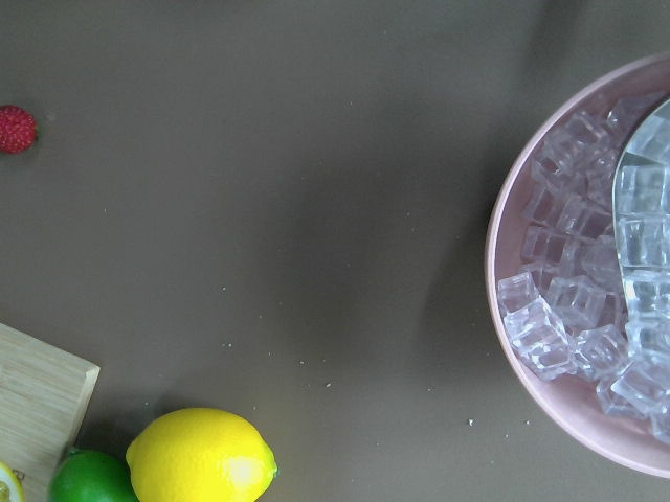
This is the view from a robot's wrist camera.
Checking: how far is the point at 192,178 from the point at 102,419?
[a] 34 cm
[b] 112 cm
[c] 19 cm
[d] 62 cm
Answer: c
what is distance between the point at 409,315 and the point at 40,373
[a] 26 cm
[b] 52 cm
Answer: a
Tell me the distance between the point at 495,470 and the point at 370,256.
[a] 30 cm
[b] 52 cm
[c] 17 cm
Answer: c
